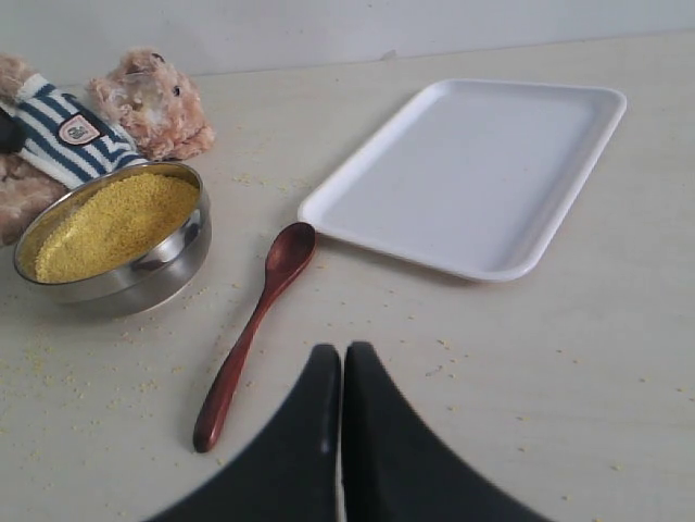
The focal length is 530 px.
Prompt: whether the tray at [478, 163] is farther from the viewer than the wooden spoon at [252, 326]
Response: Yes

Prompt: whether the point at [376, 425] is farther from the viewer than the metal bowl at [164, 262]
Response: No

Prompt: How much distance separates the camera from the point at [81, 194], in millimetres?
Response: ~437 mm

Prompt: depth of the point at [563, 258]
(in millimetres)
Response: ~353 mm

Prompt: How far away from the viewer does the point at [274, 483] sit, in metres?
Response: ~0.07 m

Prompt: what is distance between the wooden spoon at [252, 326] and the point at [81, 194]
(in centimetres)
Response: ~20 cm

